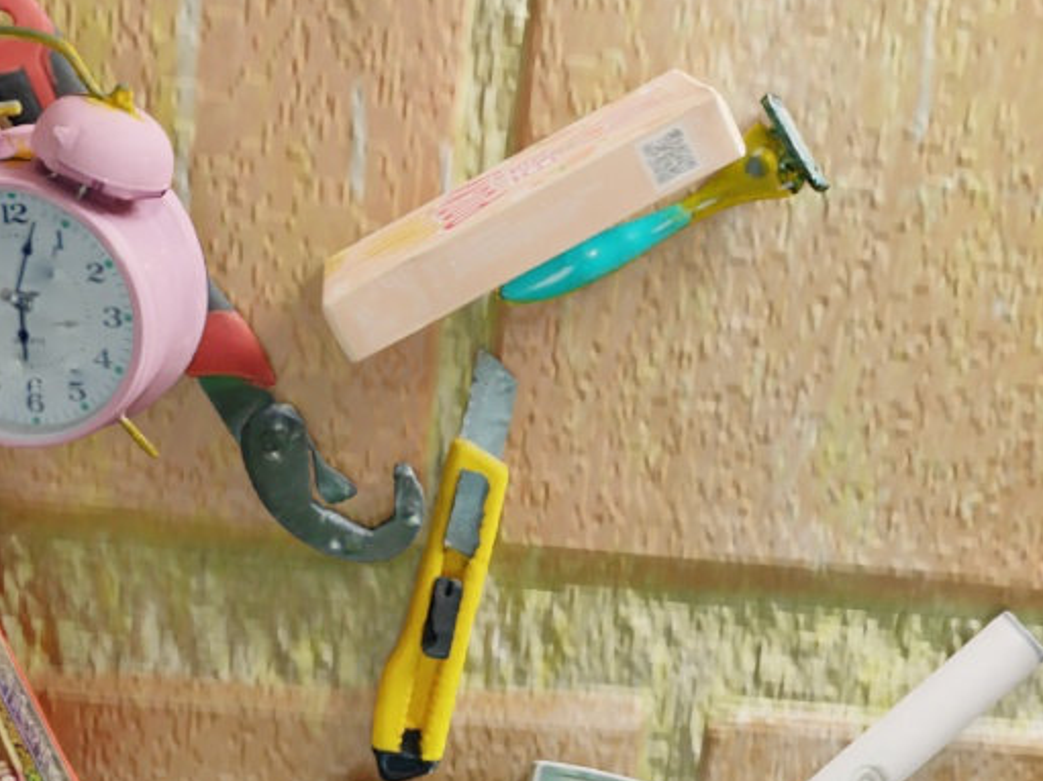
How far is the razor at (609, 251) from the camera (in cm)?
71.8
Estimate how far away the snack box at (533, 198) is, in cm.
68.8
